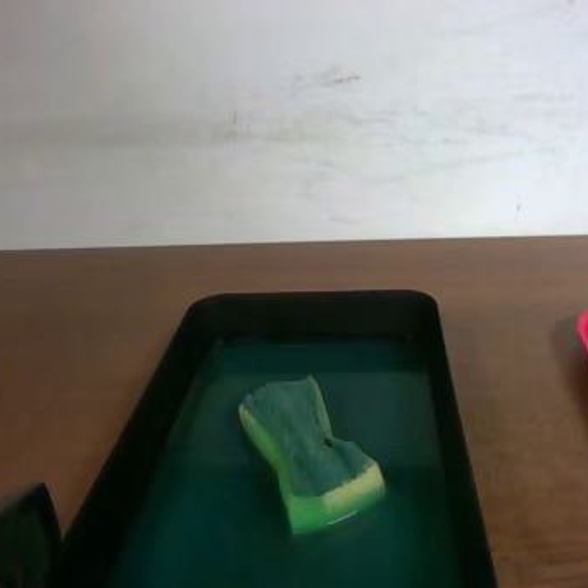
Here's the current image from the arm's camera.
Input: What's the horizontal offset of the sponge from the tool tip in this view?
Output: 14 millimeters left or so.
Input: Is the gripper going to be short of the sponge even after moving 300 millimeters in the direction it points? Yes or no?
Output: no
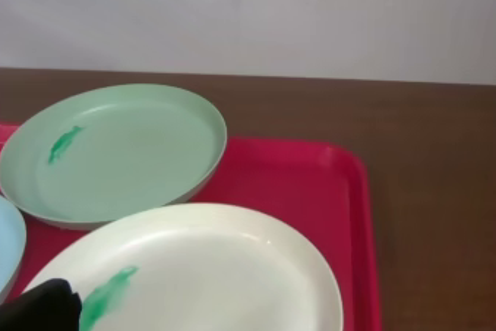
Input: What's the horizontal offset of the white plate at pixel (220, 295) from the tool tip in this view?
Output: 54 millimeters left or so.
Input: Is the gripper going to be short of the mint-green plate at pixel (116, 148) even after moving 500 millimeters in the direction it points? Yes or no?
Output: no
